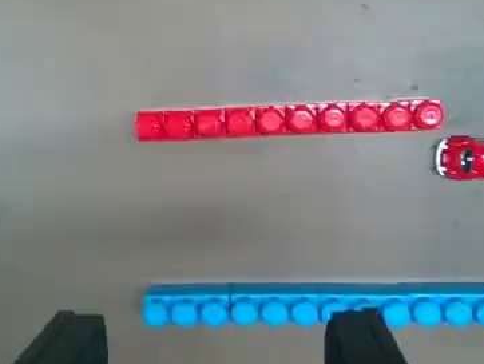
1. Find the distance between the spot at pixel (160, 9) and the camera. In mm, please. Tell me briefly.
It's roughly 556 millimetres from the lens.
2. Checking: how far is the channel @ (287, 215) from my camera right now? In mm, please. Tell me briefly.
Its depth is about 579 millimetres.
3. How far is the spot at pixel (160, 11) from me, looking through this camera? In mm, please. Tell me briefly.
Looks like 557 millimetres.
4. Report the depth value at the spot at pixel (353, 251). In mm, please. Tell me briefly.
That's 578 millimetres.
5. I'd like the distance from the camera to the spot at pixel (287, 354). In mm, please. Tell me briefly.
It's about 603 millimetres away.
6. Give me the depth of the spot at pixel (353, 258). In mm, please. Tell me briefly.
Depth: 580 millimetres.
